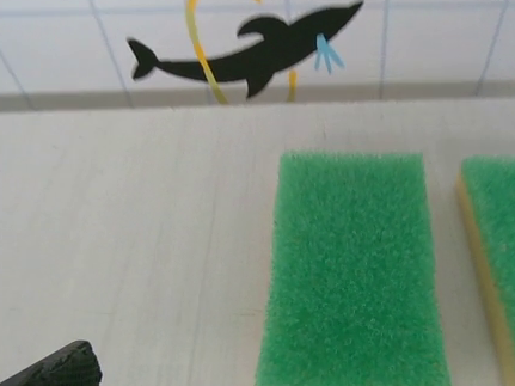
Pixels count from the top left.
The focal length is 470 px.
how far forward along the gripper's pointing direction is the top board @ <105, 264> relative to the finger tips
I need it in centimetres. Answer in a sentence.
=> The top board @ <105, 264> is 9.9 cm ahead.
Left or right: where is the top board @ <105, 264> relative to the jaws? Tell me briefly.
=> Left, that's it.
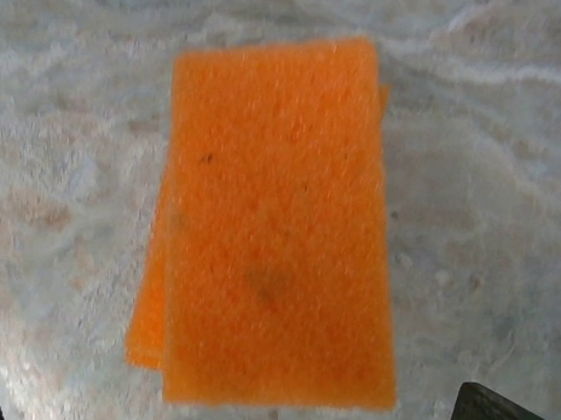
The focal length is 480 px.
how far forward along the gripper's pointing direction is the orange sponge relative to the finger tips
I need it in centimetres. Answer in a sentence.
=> The orange sponge is 6.0 cm ahead.
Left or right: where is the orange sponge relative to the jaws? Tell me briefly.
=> Right, that's it.
